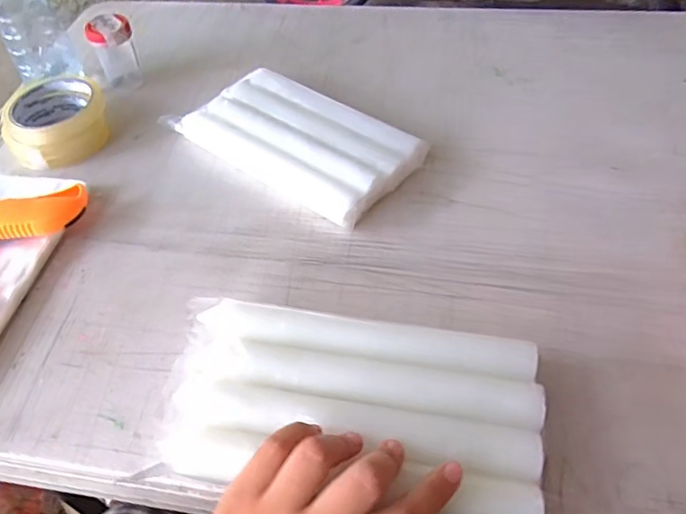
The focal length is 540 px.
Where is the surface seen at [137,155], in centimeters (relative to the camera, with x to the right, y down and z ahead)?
(-19.4, -9.6, 49.8)

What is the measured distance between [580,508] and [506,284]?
15.0cm

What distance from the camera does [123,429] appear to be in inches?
13.23

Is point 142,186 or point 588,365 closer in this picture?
point 588,365

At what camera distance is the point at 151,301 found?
391mm

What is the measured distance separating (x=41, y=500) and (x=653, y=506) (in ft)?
3.209

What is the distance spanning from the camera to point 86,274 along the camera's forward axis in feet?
1.326

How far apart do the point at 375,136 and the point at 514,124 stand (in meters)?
0.141

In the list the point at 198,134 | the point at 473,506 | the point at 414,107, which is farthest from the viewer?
the point at 414,107

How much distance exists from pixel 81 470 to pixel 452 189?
344mm

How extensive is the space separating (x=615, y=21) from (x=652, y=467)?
1.685ft

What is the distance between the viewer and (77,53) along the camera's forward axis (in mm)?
569

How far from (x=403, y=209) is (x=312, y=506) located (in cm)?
25.4

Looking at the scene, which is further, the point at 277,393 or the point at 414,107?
the point at 414,107

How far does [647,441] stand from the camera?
1.087 feet

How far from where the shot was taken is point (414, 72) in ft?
1.925

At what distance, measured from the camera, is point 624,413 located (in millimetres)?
341

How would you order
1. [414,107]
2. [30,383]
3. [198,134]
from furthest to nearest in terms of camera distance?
[414,107] > [198,134] > [30,383]

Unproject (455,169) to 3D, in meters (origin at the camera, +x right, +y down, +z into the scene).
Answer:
(0.097, -0.076, 0.477)

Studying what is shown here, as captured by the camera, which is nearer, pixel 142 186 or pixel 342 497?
pixel 342 497

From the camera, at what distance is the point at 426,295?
15.68 inches

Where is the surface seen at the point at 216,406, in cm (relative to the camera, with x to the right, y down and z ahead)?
(-7.4, 8.7, 30.9)

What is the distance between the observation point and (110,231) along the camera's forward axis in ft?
1.427
